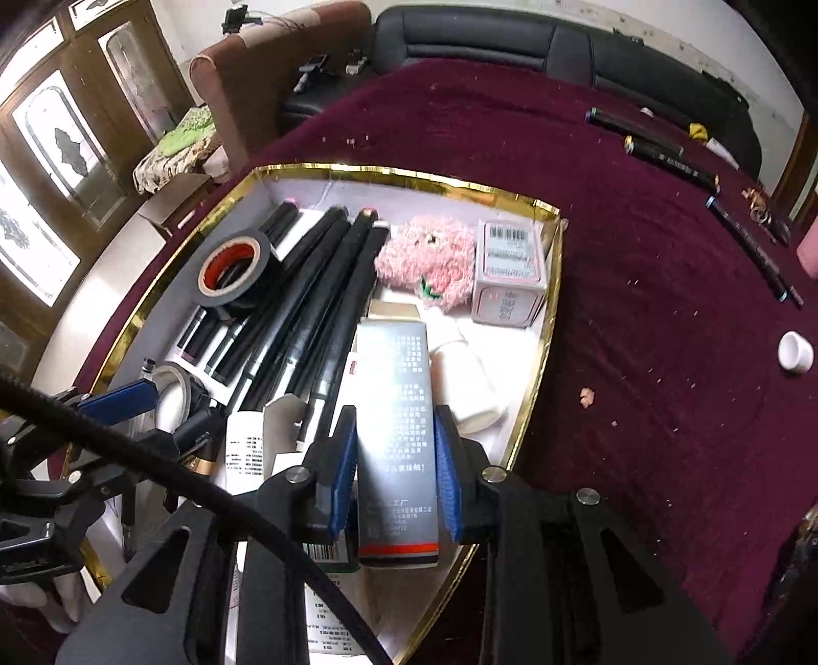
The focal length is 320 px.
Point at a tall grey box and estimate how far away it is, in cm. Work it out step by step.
Location: (396, 399)
Opposite edges: (359, 444), (434, 441)
Apparent span = sqrt((434 - 359)^2 + (444 - 441)^2) = 75 px
Real span: about 2.4 cm
Depth = focal length * real span / apparent span = 320 * 2.4 / 75 = 10.2 cm
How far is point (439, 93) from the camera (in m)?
0.325
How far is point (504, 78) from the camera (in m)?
0.350
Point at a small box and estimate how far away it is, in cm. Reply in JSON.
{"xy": [508, 271], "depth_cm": 14.3}
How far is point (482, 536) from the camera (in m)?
0.066
